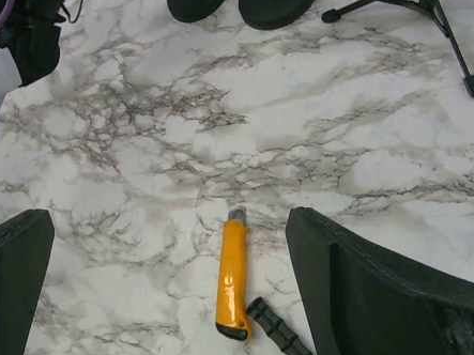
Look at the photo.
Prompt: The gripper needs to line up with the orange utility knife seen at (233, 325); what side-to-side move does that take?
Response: right: 5.5 cm

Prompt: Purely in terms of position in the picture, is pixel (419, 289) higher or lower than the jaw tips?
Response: lower

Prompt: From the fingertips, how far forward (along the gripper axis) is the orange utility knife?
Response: 6.6 cm

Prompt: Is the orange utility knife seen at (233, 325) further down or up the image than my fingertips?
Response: down

